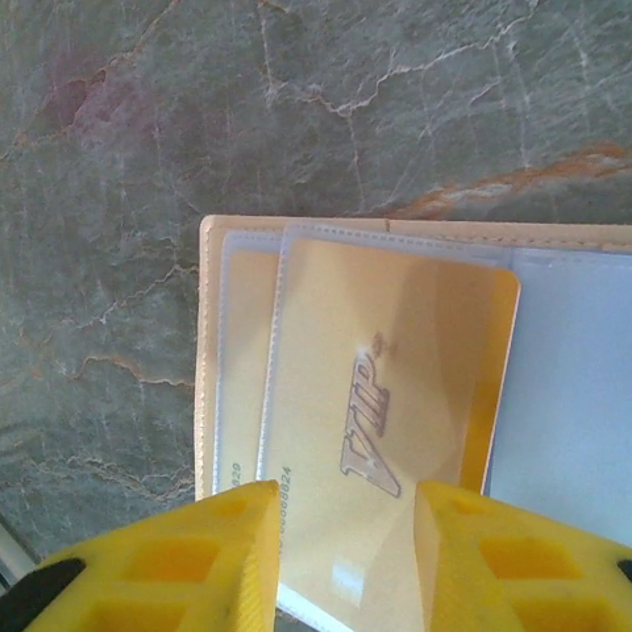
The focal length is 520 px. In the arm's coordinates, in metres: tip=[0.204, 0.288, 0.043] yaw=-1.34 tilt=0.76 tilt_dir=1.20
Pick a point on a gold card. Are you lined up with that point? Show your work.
Gold card: pixel (387, 361)
Going straight down, the gripper lands at: (407, 473)
Offset right in the picture: about -0.005 m
Offset up in the picture: about 0.024 m
Picture right, in the arm's axes = (cos(yaw), sin(yaw)) = (cos(-1.34), sin(-1.34)) = (0.229, -0.973)
Picture up, in the arm's axes = (-sin(yaw), cos(yaw)) = (0.973, 0.229)
Move = offset right * picture right + offset up * picture up = -0.005 * (0.229, -0.973) + 0.024 * (0.973, 0.229) = (0.022, 0.010) m
Target = tip + move = (0.204, 0.288) + (0.022, 0.010) = (0.226, 0.298) m
Distance to move = sqrt(0.022^2 + 0.010^2) = 0.024 m
Lined up (within 0.02 m)? 0.024 >= 0.02, so no
